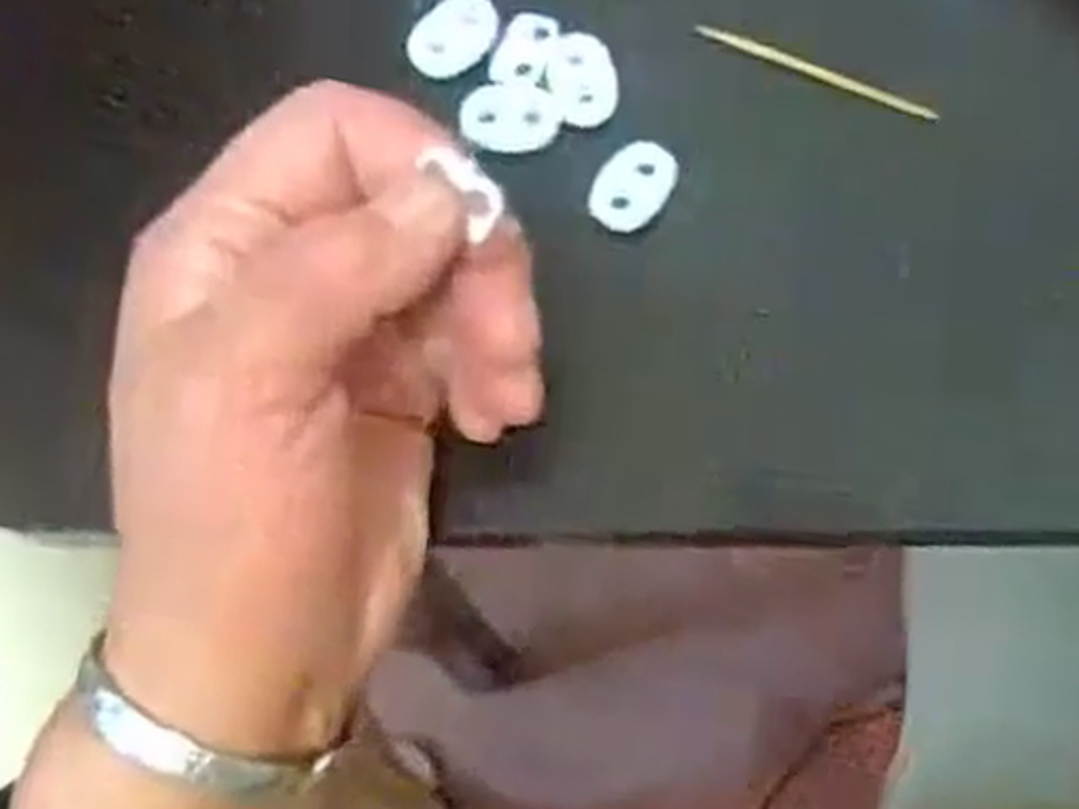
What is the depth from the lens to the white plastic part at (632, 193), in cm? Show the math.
Edges: (659, 145), (606, 230)
Actual size across the view ≈ 2.3 cm
Size in pixels = √((659 − 606)² + (230 − 145)²) = 100 px
Focal length ≈ 1460 px
Depth = focal length × actual size / size in pixels = 1460 × 2.3 / 100 = 33.6 cm
